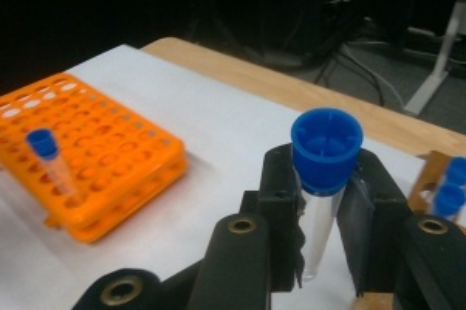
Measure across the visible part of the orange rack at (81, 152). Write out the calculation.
Physical size: about 12.8 cm
Opposite edges: (28, 189), (121, 104)
Size in pixels = sqrt((121 - 28)^2 + (189 - 104)^2) = 126 px
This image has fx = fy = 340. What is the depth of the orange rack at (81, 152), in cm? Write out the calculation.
Distance = focal length * physical size / size in pixels = 340 * 12.8 / 126 = 34.5 cm
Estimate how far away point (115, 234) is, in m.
0.314
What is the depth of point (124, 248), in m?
0.303
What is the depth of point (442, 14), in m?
1.894
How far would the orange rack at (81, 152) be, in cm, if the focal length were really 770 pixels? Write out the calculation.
Distance = focal length * physical size / size in pixels = 770 * 12.8 / 126 = 78.2 cm
